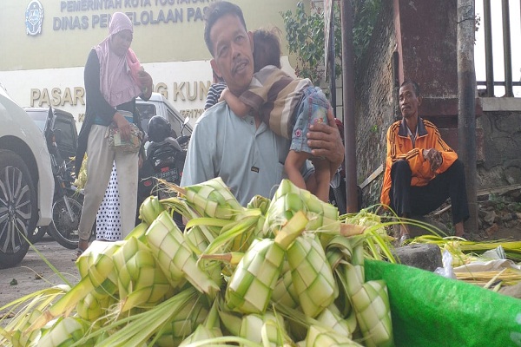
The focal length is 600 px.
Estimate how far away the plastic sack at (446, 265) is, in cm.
180.3
